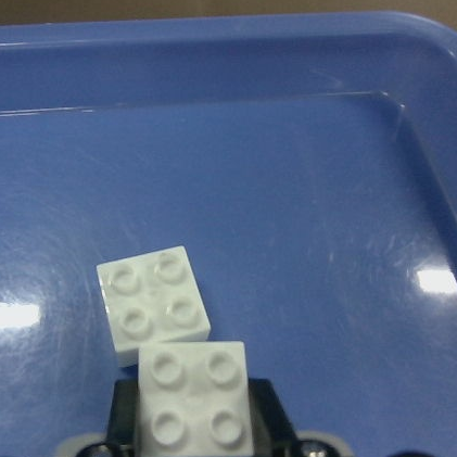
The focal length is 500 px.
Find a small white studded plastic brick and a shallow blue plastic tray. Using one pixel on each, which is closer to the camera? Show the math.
Small white studded plastic brick: at (151, 296), depth ~ 17.0 cm
Shallow blue plastic tray: at (316, 153), depth ~ 22.9 cm
Depths: 17.0 < 22.9
Closer to the camera: small white studded plastic brick
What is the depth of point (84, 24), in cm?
22.3
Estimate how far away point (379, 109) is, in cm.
24.3
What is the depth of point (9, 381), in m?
0.174
